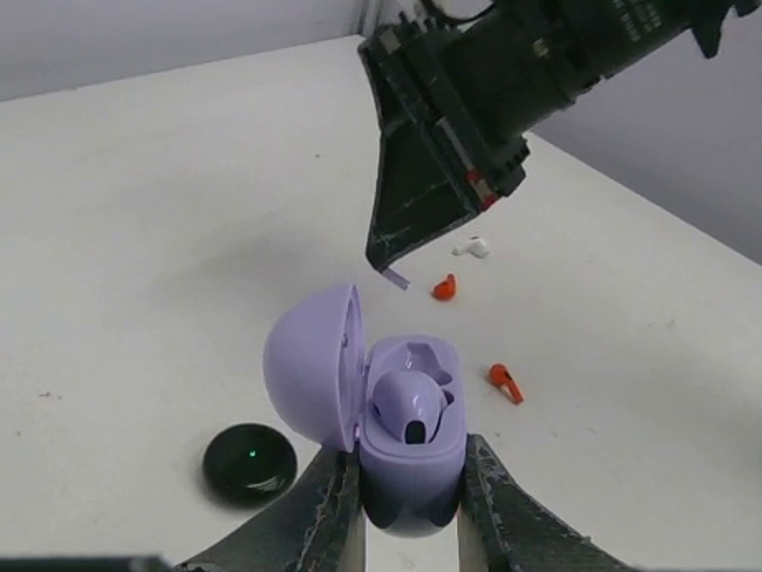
* **required jaw opening for the black disc:** 1.9 inches
* **measured depth of the lavender charging case:** 4.7 inches
